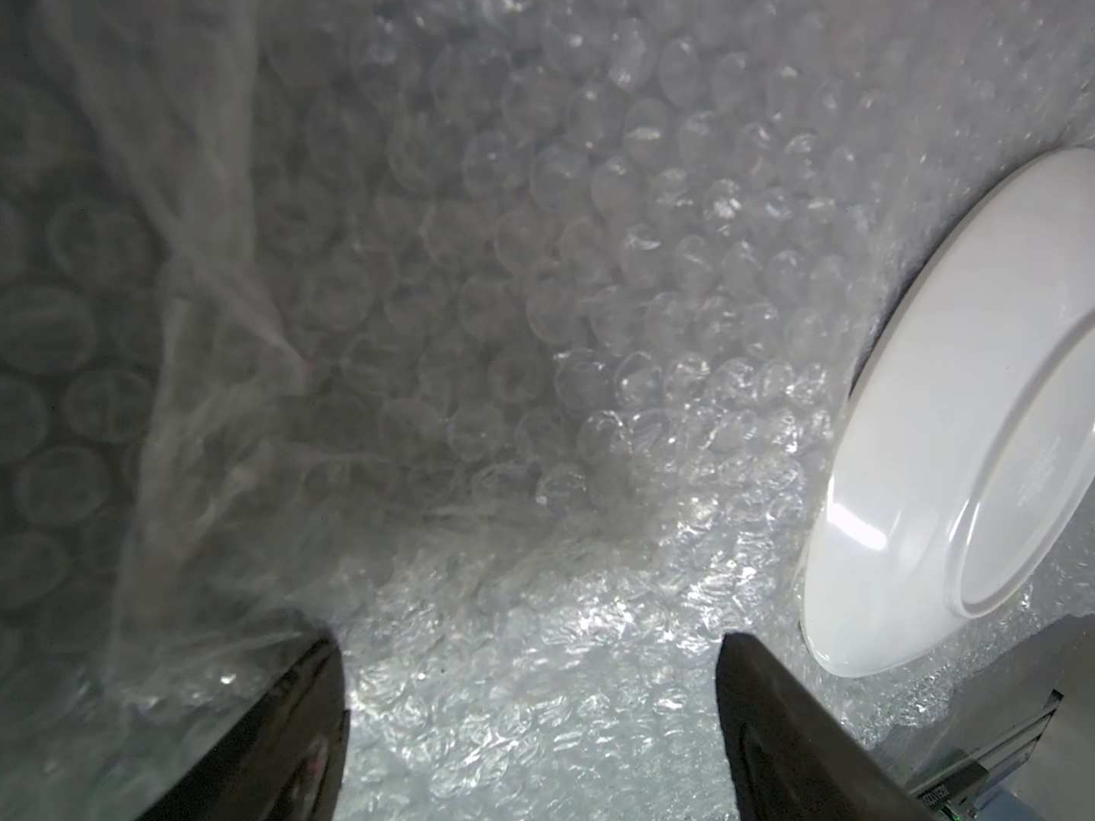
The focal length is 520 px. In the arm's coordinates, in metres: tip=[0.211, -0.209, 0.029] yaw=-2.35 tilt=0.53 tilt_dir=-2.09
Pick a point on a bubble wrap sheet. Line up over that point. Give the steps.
Bubble wrap sheet: at (473, 232)
Where the gripper would land: (498, 625)
Offset right in the picture: about -0.003 m
Offset up in the picture: about 0.074 m
Picture right, in the arm's axes = (cos(yaw), sin(yaw)) = (cos(-2.35), sin(-2.35)) = (-0.703, -0.711)
Picture up, in the arm's axes = (-sin(yaw), cos(yaw)) = (0.711, -0.703)
Move = offset right * picture right + offset up * picture up = -0.003 * (-0.703, -0.711) + 0.074 * (0.711, -0.703) = (0.055, -0.050) m
Goal = tip + move = (0.211, -0.209) + (0.055, -0.050) = (0.266, -0.259) m
Length of the move = sqrt(0.055^2 + (-0.050)^2) = 0.074 m
Lined up before the move (within 0.02 m)? 0.074 >= 0.02, so no
